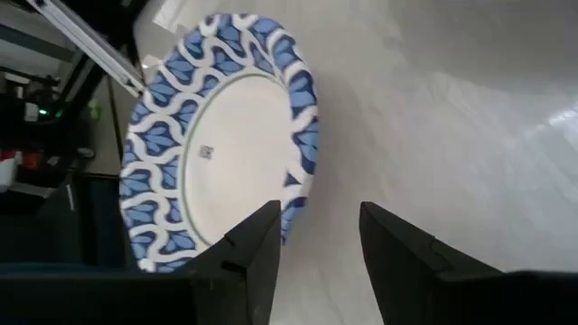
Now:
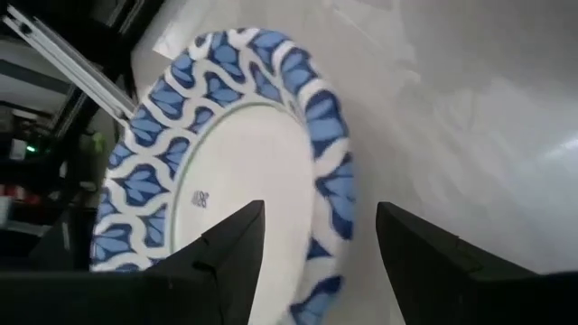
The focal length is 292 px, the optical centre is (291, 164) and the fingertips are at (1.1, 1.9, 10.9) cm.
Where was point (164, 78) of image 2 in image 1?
[178, 50]
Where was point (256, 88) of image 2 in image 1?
[254, 62]
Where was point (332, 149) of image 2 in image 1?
[304, 113]
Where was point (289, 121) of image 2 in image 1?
[279, 90]
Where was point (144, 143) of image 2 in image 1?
[160, 104]
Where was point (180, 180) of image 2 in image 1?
[189, 136]
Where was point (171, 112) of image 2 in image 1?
[183, 78]
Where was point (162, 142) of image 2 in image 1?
[175, 103]
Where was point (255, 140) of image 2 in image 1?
[251, 103]
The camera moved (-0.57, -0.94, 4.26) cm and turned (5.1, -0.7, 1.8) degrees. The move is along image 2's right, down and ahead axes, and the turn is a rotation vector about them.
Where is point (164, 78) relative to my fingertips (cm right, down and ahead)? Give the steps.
In image 1: (178, 50)
Lens distortion: small
Corrected for the turn = (178, 50) rotated by (-5.1, 0.7, -1.8) degrees = (182, 83)
Parallax in x = 182 - 164 = 18 px
Pixels from centre = 182 - 291 = -109 px
Depth = (focal length * move right - pixels from centre * move ahead) / parallax = (292 * (-0.57) - (-109) * 4.26) / 18 = (-166.44 - (-464.34)) / 18 = 297.9 / 18 = 16.5 cm
Right of the camera = (x - centre x) * depth / focal length = (164 - 291) * 16.5 / 292 = -7.2 cm
Down from the camera = (y - centre y) * depth / focal length = (78 - 164) * 16.5 / 292 = -4.9 cm
Offset = (right, down, depth) - fingertips = (-7.2, -4.9, 16.5) - (1.1, 1.9, 10.9) = (-8.3, -6.8, 5.6) cm
Between the fingers? no
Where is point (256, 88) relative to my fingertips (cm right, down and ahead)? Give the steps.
In image 1: (254, 62)
Lens distortion: small
Corrected for the turn = (254, 62) rotated by (-5.1, 0.7, -1.8) degrees = (256, 92)
Parallax in y = 92 - 88 = 4 px, too small to triangulate
Depth ~ 15.0 cm
Right of the camera = (x - centre x) * depth / focal length = (256 - 291) * 15.0 / 292 = -1.8 cm
Down from the camera = (y - centre y) * depth / focal length = (88 - 164) * 15.0 / 292 = -3.9 cm
Offset = (right, down, depth) - fingertips = (-1.8, -3.9, 15.0) - (1.1, 1.9, 10.9) = (-2.9, -5.8, 4.1) cm
Between the fingers? no
